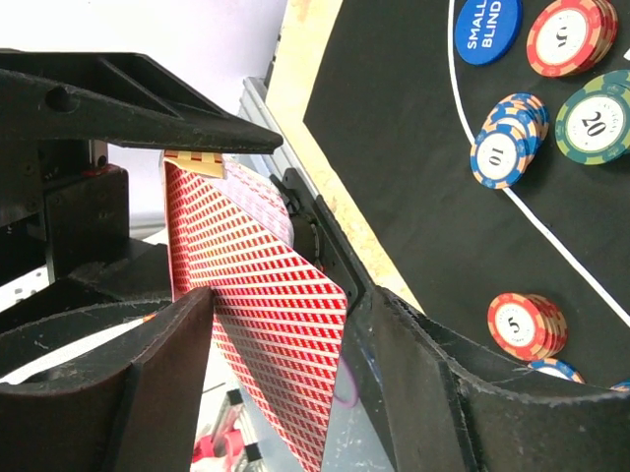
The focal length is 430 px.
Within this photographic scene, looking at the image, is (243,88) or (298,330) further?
(243,88)

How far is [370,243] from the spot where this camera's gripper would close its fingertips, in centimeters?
28.6

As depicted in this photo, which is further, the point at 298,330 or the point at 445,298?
the point at 445,298

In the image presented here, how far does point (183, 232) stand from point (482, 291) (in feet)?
0.782

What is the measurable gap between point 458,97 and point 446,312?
0.165 metres

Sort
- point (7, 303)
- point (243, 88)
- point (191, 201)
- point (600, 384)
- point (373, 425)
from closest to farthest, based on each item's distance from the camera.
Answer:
point (191, 201), point (600, 384), point (7, 303), point (373, 425), point (243, 88)

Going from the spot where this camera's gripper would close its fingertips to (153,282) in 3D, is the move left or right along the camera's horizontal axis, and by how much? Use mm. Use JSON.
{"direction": "left", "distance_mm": 65}

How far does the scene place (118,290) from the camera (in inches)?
7.16

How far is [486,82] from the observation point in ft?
0.962

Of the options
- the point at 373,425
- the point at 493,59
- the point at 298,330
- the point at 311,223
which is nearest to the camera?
the point at 298,330

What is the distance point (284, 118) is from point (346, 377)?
330mm

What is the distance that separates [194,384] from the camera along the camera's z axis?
0.364 ft

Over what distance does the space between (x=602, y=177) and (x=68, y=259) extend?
275mm

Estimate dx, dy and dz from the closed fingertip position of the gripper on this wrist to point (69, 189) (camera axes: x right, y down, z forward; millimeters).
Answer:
(-96, -48, 29)

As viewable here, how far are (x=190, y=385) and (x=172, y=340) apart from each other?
2.0 cm

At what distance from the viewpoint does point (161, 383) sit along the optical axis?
0.085m

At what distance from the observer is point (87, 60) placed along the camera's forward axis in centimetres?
16.0

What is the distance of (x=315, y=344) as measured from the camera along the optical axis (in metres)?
0.103

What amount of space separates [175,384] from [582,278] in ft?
0.797

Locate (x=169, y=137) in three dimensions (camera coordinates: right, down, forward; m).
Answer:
(-0.052, -0.035, 0.151)

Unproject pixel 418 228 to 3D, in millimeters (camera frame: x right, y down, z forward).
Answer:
(87, -6, 365)

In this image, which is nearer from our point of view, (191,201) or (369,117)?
(191,201)

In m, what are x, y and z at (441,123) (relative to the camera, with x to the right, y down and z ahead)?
(0.096, -0.086, 0.331)

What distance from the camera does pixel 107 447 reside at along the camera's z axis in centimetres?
6.1

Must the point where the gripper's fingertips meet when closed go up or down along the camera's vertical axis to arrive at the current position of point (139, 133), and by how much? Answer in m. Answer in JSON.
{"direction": "up", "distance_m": 0.064}

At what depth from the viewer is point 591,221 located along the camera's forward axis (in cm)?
24.4

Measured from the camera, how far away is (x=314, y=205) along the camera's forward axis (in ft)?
1.654
